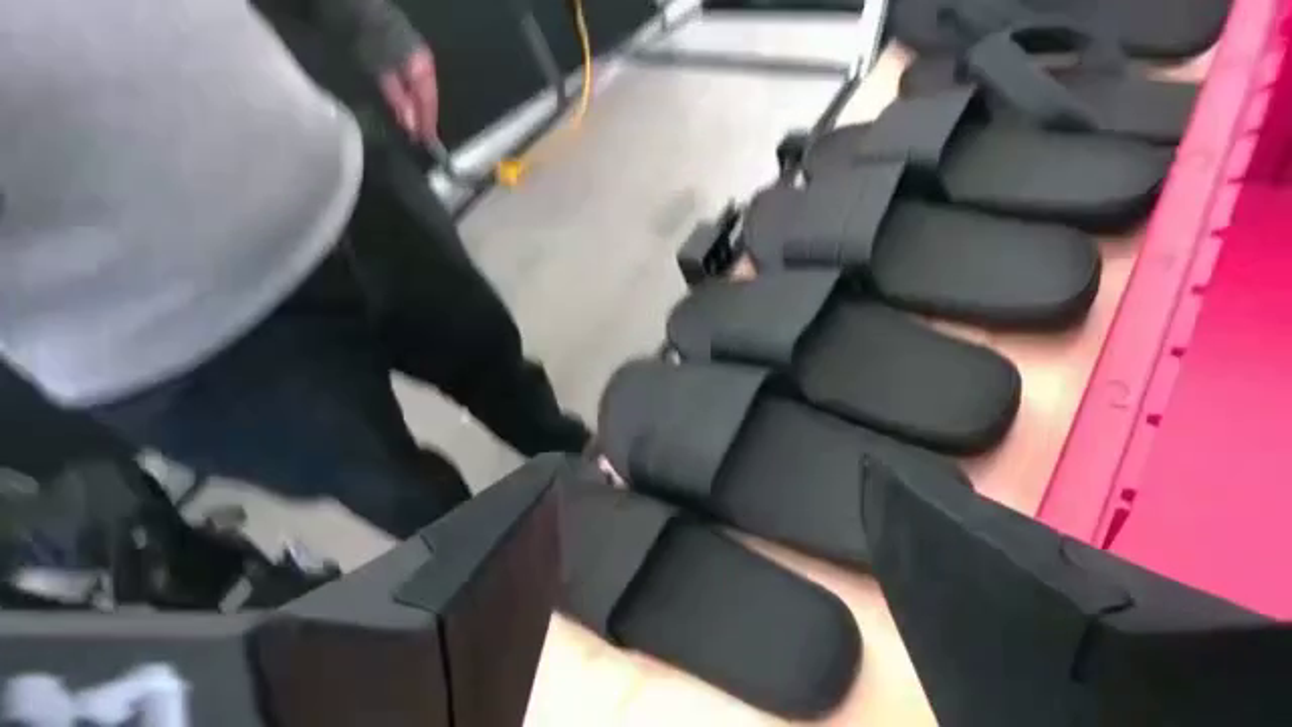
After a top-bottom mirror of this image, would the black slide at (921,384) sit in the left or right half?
Right

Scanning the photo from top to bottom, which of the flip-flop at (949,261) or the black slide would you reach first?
The flip-flop

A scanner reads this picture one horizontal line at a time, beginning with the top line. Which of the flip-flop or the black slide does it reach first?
The flip-flop

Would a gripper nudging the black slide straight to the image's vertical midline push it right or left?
Left

